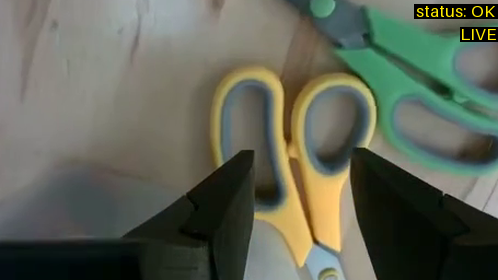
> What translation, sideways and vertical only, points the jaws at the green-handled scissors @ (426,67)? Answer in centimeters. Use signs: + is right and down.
[5.5, -1.8]
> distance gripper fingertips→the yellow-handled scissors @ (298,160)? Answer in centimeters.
5.7
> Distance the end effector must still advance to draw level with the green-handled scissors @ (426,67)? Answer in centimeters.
5.6
